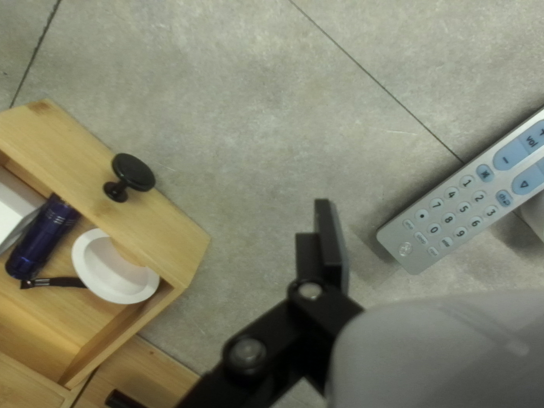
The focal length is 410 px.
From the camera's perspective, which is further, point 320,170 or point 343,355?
point 320,170

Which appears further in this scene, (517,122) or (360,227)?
(360,227)

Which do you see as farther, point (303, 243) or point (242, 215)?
point (242, 215)

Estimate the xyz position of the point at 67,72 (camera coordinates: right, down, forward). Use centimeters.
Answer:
(-14.2, -9.2, 29.7)

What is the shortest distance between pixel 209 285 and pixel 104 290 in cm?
8.6

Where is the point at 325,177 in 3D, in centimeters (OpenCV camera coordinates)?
(4.0, -2.0, 30.3)

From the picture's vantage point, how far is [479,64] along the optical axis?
0.252 meters

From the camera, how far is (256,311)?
0.374 meters

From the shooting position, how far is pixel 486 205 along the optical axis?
269mm

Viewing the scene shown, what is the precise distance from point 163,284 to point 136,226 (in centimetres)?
5.9

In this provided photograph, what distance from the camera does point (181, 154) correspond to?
0.313 meters

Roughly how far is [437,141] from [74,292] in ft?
1.085

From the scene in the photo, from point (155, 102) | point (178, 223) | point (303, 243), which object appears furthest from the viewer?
point (178, 223)

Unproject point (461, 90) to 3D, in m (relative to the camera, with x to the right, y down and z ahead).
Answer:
(0.125, -0.075, 0.261)

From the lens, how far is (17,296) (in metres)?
0.375

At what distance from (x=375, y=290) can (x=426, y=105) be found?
160mm

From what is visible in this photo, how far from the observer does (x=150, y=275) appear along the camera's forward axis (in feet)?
1.049

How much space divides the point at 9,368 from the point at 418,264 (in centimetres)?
32.2

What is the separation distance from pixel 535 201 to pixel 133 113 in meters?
0.290

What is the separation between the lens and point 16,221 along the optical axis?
0.300 meters

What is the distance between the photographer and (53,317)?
38.5 centimetres

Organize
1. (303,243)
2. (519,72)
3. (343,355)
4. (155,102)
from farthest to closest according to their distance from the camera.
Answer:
(155,102) > (519,72) > (303,243) > (343,355)

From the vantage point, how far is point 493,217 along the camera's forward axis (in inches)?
10.73
